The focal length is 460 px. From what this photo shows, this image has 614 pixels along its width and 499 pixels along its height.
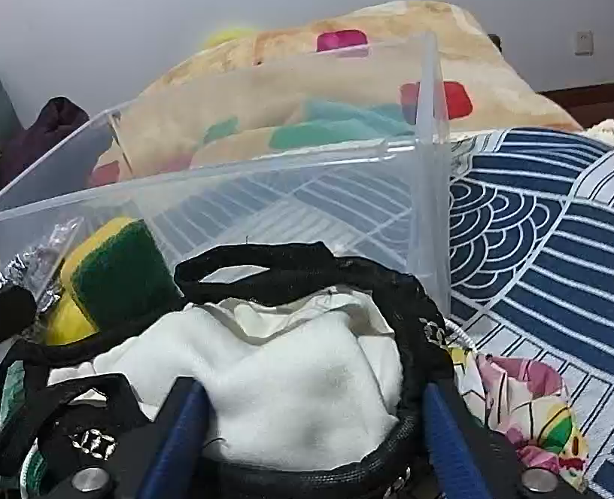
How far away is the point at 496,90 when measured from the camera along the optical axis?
1.671ft

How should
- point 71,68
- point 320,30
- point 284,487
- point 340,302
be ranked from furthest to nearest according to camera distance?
point 71,68 > point 320,30 > point 340,302 > point 284,487

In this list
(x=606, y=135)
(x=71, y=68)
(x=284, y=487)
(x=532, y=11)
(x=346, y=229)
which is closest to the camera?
(x=284, y=487)

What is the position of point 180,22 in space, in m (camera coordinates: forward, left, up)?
(1.391, 0.423, 0.766)

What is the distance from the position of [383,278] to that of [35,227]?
166mm

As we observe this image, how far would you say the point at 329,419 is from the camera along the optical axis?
0.103 metres

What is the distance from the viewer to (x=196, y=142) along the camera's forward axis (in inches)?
13.20

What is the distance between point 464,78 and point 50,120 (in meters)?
0.742

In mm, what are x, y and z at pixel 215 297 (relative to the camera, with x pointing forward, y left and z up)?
(142, 28, -15)

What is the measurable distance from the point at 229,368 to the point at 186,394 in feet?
0.050

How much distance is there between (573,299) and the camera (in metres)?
0.155

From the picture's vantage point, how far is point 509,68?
63.1 centimetres

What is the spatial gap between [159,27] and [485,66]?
46.97 inches

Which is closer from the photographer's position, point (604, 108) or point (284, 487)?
point (284, 487)

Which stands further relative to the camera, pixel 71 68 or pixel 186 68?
pixel 71 68

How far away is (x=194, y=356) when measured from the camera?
11.7 centimetres

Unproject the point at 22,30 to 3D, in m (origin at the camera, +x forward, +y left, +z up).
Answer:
(1.347, 1.042, 0.825)

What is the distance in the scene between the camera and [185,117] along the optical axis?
320mm

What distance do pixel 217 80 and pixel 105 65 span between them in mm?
1458

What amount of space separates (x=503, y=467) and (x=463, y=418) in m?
0.017

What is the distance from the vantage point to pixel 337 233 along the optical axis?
15.6cm

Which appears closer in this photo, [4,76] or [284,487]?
[284,487]

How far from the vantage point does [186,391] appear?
0.335 feet
